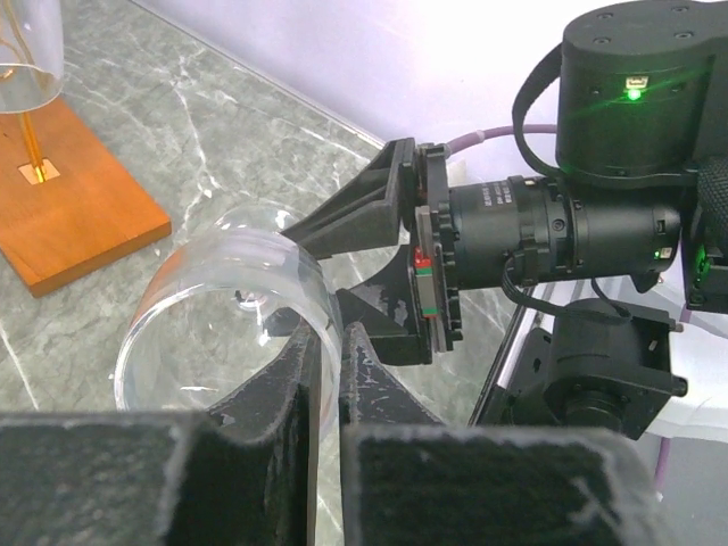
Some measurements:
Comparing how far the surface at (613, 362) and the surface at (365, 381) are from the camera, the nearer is the surface at (365, 381).
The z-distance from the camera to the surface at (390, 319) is 255mm.
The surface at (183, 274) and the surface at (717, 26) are 206mm apart.
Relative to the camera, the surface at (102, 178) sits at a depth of 432mm.
